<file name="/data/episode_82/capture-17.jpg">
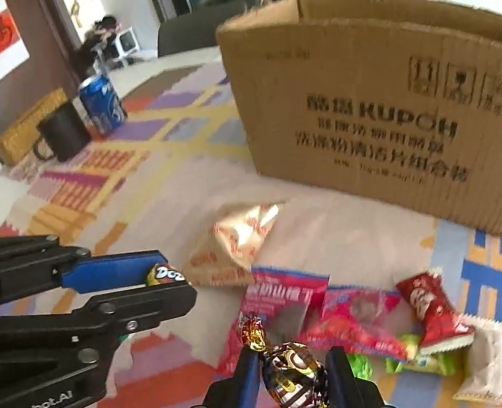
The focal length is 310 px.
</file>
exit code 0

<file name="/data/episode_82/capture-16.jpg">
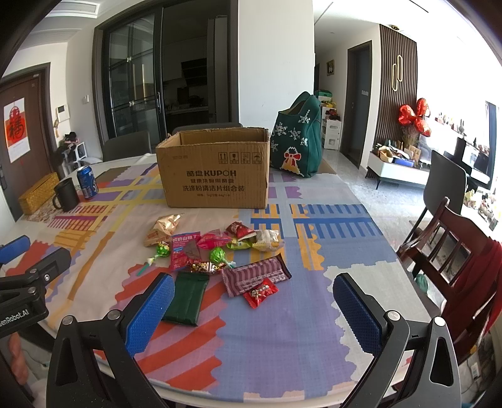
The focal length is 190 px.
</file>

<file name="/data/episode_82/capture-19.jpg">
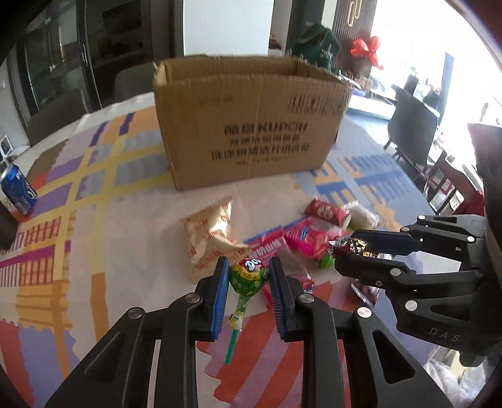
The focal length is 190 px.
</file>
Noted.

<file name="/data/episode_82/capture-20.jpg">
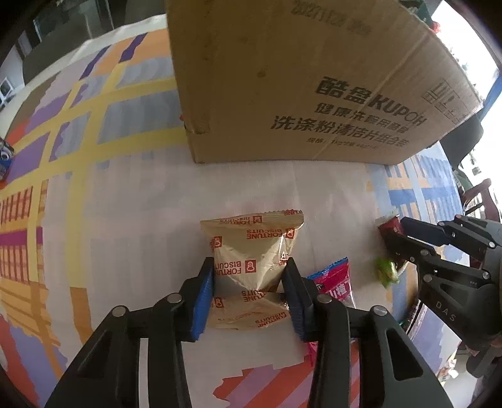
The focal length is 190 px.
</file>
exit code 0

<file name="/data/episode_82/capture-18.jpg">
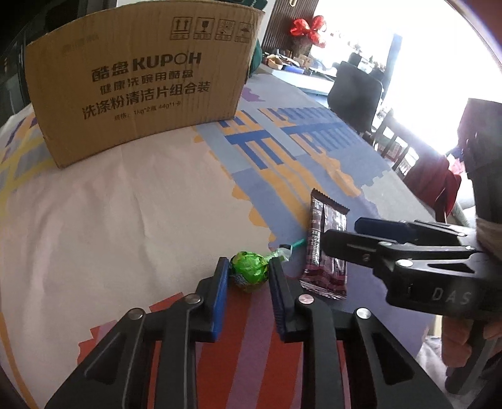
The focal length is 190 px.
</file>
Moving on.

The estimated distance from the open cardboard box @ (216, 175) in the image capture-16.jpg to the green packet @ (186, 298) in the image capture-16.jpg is 23.3 cm.
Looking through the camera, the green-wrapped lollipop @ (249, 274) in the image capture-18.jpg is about 10.5 cm away.
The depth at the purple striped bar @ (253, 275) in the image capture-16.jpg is 26.4 cm.
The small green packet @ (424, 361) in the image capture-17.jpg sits 13.4 cm from the camera.
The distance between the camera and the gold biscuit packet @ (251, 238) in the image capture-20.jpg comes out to 10.6 cm.
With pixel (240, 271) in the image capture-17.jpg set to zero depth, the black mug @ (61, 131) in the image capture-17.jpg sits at 28.9 cm.
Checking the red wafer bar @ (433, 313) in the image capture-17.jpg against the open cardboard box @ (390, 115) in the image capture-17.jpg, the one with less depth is the red wafer bar.
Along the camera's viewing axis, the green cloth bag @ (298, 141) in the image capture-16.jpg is 49.5 cm out.
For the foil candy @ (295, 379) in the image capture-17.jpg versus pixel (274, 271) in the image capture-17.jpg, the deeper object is pixel (274, 271) in the image capture-17.jpg.
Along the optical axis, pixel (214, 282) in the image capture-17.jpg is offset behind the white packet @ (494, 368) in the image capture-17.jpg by 10.8 cm.
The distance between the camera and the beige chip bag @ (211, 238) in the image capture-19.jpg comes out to 17.1 cm.
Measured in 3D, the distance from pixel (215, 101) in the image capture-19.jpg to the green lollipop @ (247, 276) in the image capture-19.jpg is 15.2 cm.
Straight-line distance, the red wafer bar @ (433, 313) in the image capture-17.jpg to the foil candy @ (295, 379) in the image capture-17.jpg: 10.0 cm.
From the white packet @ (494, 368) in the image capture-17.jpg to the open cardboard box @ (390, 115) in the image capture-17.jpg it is 15.9 cm.
